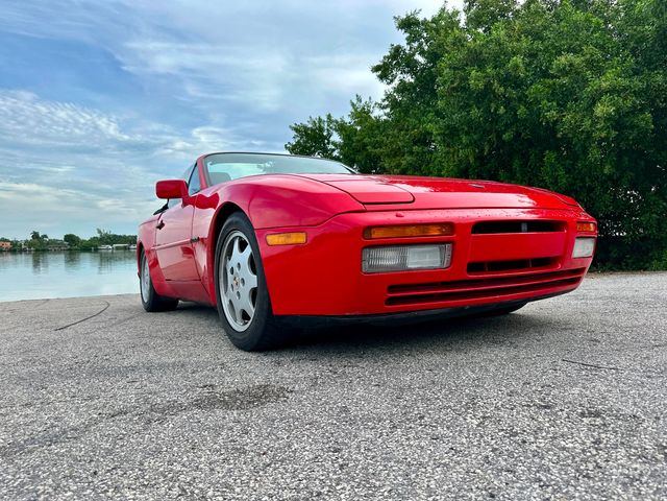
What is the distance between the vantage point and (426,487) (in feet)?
3.75

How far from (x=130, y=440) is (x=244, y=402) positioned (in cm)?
42

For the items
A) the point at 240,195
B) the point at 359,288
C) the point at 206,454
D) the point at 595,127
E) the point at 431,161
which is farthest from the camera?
the point at 431,161

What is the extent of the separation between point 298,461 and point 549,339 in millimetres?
1790

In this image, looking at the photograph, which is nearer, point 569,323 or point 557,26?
point 569,323

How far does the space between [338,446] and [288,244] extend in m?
1.12

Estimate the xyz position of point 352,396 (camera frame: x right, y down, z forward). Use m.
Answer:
(0.07, 0.51, 1.81)

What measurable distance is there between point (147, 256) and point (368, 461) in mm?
4054

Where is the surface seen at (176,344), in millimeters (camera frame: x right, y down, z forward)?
(-896, 539, 2975)

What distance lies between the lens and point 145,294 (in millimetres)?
5324

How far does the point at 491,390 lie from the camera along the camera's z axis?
1.79 m

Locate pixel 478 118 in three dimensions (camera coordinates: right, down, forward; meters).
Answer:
(3.24, -2.93, 11.59)

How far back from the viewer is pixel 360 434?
146 centimetres

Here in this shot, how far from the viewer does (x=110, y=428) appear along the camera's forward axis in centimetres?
160

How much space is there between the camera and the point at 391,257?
7.23ft

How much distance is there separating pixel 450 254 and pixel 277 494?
1407mm

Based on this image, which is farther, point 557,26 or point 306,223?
point 557,26

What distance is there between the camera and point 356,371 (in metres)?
2.15

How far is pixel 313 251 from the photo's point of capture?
2248 mm

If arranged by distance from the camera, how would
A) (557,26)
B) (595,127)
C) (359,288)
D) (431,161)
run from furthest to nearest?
(431,161) → (557,26) → (595,127) → (359,288)

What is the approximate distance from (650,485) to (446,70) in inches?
474

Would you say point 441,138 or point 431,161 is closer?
point 441,138

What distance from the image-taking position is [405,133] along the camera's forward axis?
1820 centimetres
